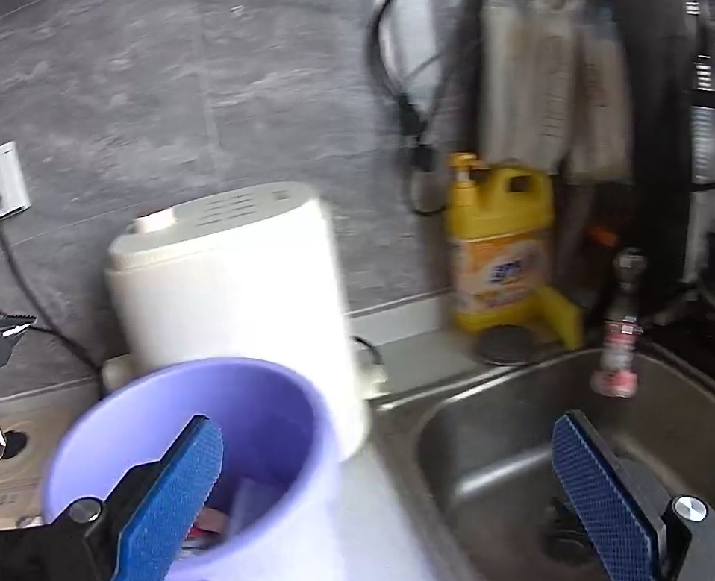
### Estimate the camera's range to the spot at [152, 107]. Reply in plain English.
Looking through the camera, the spot at [152, 107] is about 0.471 metres away.

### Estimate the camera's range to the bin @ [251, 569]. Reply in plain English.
Looking through the camera, the bin @ [251, 569] is about 0.178 metres away.

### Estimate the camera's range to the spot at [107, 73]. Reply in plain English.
Looking through the camera, the spot at [107, 73] is about 0.439 metres away.

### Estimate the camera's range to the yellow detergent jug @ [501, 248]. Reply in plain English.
Looking through the camera, the yellow detergent jug @ [501, 248] is about 0.560 metres away.

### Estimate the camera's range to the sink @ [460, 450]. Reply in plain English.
Looking through the camera, the sink @ [460, 450] is about 0.532 metres away.

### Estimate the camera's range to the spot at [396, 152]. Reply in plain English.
Looking through the camera, the spot at [396, 152] is about 0.565 metres away.

